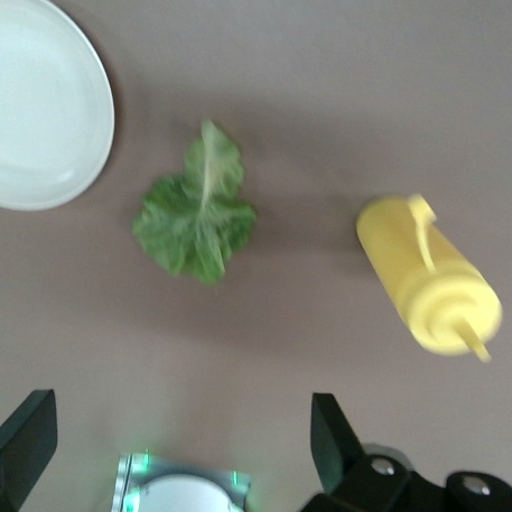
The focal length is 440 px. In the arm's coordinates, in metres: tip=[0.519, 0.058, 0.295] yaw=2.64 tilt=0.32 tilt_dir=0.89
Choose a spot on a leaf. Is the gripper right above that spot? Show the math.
Leaf: at (193, 222)
Going straight down, the gripper lands at: (219, 185)
Offset right in the picture ≈ -0.027 m
Offset up in the picture ≈ -0.036 m
Picture right, in the arm's axes = (cos(yaw), sin(yaw)) = (cos(2.64), sin(2.64)) = (-0.877, 0.481)
Picture up, in the arm's axes = (-sin(yaw), cos(yaw)) = (-0.481, -0.877)
Move = offset right * picture right + offset up * picture up = -0.027 * (-0.877, 0.481) + (-0.036) * (-0.481, -0.877) = (0.041, 0.019) m
New position = tip + move = (0.519, 0.058) + (0.041, 0.019) = (0.560, 0.077) m
Distance to move = sqrt(0.041^2 + 0.019^2) = 0.045 m
Lined up (within 0.02 m)? 0.045 >= 0.02, so no
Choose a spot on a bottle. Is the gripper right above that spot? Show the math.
Bottle: at (441, 297)
Going straight down, the gripper lands at: (219, 185)
Offset right in the picture ≈ 0.157 m
Offset up in the picture ≈ -0.033 m
Picture right, in the arm's axes = (cos(yaw), sin(yaw)) = (cos(2.64), sin(2.64)) = (-0.877, 0.481)
Picture up, in the arm's axes = (-sin(yaw), cos(yaw)) = (-0.481, -0.877)
Move = offset right * picture right + offset up * picture up = 0.157 * (-0.877, 0.481) + (-0.033) * (-0.481, -0.877) = (-0.122, 0.104) m
New position = tip + move = (0.519, 0.058) + (-0.122, 0.104) = (0.397, 0.162) m
Distance to move = sqrt((-0.122)^2 + 0.104^2) = 0.160 m
Lined up (within 0.02 m)? 0.160 >= 0.02, so no
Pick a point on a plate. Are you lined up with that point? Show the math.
Plate: at (3, 86)
Going straight down, the gripper lands at: (219, 185)
Offset right in the picture ≈ -0.201 m
Offset up in the picture ≈ 0.094 m
Picture right, in the arm's axes = (cos(yaw), sin(yaw)) = (cos(2.64), sin(2.64)) = (-0.877, 0.481)
Picture up, in the arm's axes = (-sin(yaw), cos(yaw)) = (-0.481, -0.877)
Move = offset right * picture right + offset up * picture up = -0.201 * (-0.877, 0.481) + 0.094 * (-0.481, -0.877) = (0.131, -0.179) m
New position = tip + move = (0.519, 0.058) + (0.131, -0.179) = (0.650, -0.121) m
Distance to move = sqrt(0.131^2 + (-0.179)^2) = 0.222 m
Lined up (within 0.02 m)? 0.222 >= 0.02, so no
